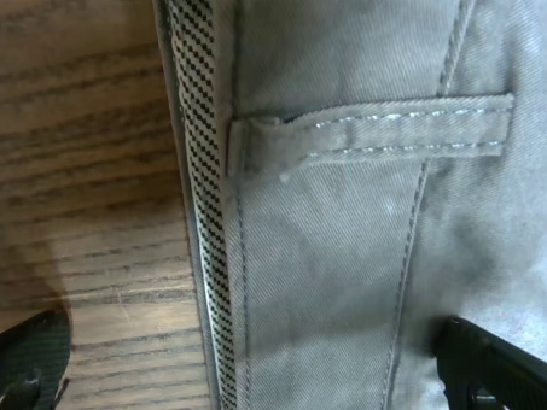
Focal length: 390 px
Query: Where is the grey cloth at 428,100 relative to my fingertips, in my own frame, in centimeters? Number only. Count left and up and forward as positive.
Result: -3.5, 5.5, 0.7
